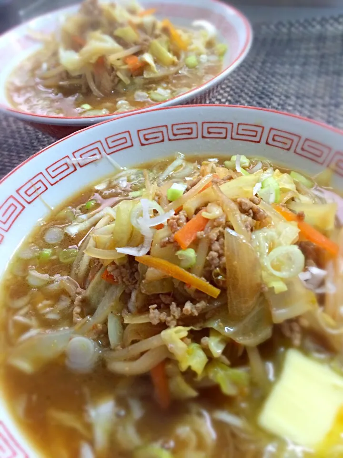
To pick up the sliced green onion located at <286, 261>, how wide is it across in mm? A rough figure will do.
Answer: 18 mm
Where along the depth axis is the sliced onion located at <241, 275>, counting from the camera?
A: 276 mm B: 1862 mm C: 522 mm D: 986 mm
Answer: A: 276 mm
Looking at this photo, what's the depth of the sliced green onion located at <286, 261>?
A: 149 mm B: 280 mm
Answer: B: 280 mm
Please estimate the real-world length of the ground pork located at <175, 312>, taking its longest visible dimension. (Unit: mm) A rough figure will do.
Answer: 27 mm
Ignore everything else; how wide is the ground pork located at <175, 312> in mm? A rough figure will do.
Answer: 14 mm
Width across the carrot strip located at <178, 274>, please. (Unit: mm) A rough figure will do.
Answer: 5 mm
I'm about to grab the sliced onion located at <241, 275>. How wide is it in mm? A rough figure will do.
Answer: 15 mm
